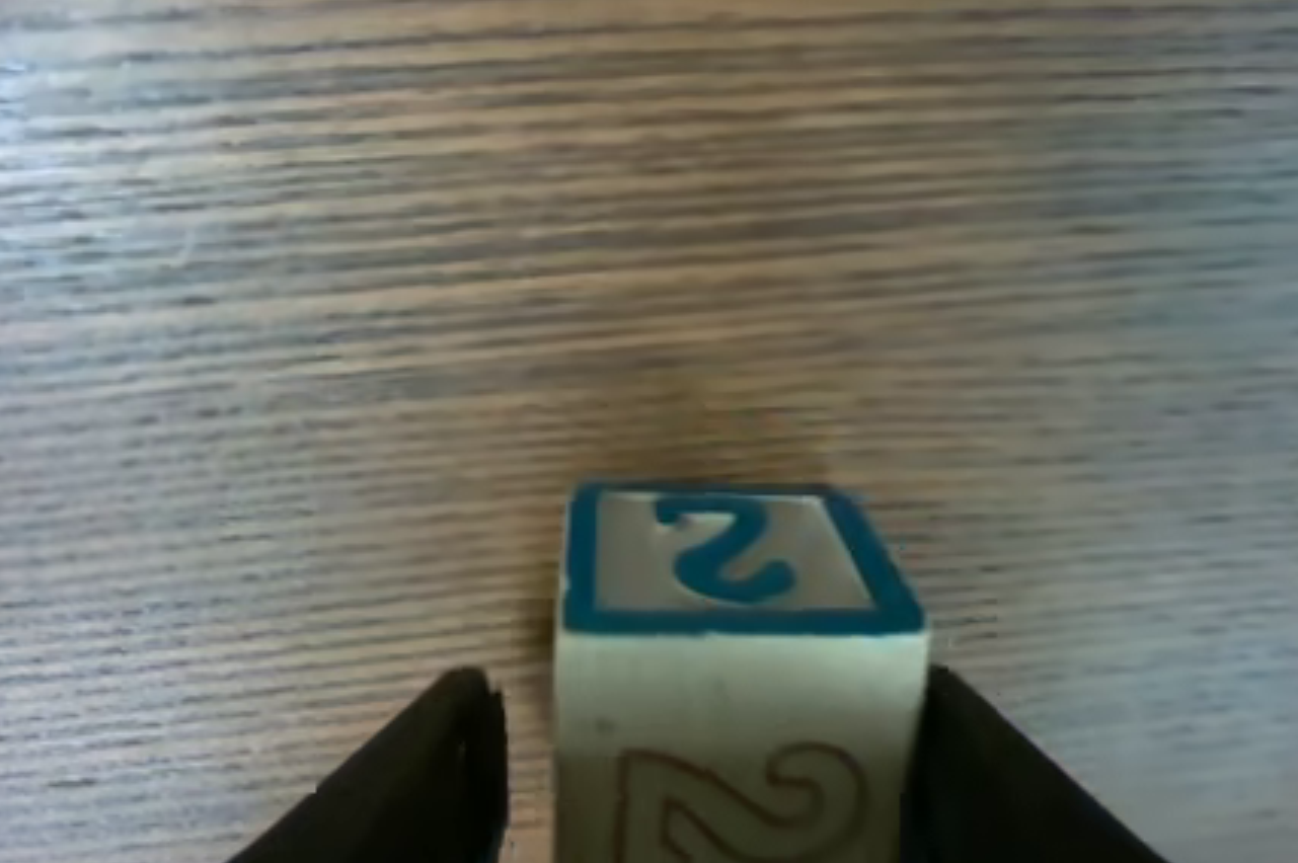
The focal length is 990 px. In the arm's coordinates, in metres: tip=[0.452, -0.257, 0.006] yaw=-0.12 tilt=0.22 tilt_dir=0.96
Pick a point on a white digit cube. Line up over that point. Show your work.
White digit cube: pixel (743, 630)
Where the gripper would land: (700, 719)
Error right in the image ~ 0.002 m
Error up in the image ~ 0.017 m
Image right, in the arm's axes = (cos(yaw), sin(yaw)) = (cos(-0.12), sin(-0.12)) = (0.993, -0.120)
Image up, in the arm's axes = (-sin(yaw), cos(yaw)) = (0.120, 0.993)
Move = error right * image right + error up * image up = 0.002 * (0.993, -0.120) + 0.017 * (0.120, 0.993) = (0.004, 0.017) m
Goal = tip + move = (0.452, -0.257) + (0.004, 0.017) = (0.456, -0.240) m
Distance to move = sqrt(0.004**2 + 0.017**2) = 0.017 m
Lined up already (within 0.02 m)? 0.017 < 0.02, so yes
